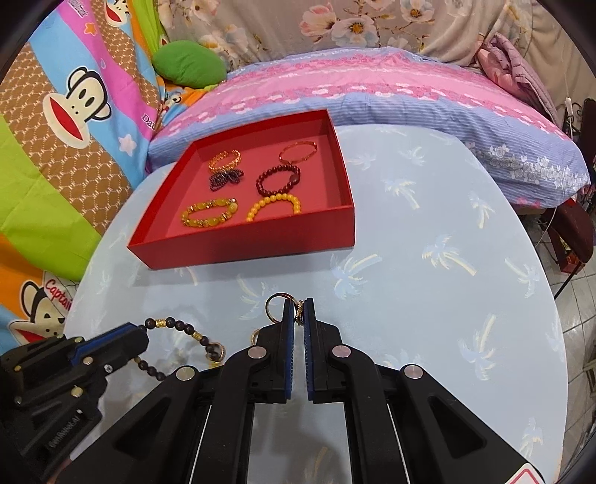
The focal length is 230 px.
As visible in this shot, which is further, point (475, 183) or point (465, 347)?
point (475, 183)

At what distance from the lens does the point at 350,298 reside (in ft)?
0.591

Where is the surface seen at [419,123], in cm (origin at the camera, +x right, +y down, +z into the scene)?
(23.0, -24.3, 34.7)

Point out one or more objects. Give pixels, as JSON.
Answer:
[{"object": "gold ring", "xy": [274, 307]}]

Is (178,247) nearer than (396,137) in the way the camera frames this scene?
Yes

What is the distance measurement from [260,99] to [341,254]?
466mm

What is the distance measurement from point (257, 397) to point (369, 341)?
11.4 cm

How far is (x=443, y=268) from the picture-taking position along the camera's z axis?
0.175 meters

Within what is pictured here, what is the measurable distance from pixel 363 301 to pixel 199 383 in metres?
0.141

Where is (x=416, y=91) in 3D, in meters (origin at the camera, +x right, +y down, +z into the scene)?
(0.263, -0.357, 0.378)

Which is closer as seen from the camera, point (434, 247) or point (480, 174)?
point (434, 247)

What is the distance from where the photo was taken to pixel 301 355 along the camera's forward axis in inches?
6.39

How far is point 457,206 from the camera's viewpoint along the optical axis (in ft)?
0.686

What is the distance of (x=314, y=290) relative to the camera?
191mm

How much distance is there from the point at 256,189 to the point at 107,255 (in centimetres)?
28.2

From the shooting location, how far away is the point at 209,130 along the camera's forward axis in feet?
1.394

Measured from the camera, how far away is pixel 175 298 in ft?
0.702

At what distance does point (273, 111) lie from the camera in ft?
1.287
